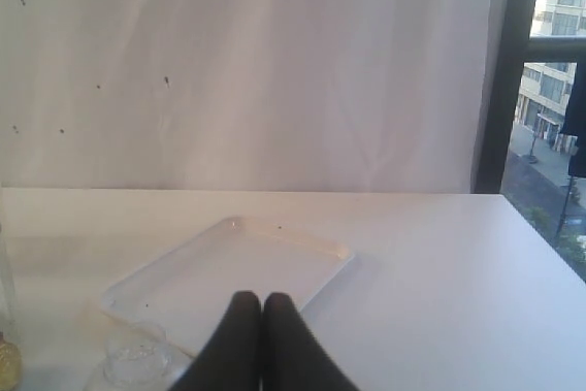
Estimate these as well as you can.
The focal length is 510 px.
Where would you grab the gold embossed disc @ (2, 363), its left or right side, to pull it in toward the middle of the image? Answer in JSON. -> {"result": "right"}
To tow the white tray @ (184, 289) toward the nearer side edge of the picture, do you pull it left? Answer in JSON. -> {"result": "yes"}
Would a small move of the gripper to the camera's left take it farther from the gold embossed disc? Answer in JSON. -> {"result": "no"}
